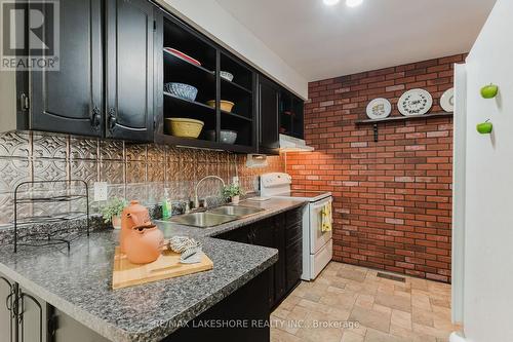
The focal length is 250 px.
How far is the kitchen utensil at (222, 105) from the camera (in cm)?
212.4
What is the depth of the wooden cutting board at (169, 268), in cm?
82.1
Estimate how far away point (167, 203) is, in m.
1.820
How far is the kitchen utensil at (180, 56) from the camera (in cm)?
168.8
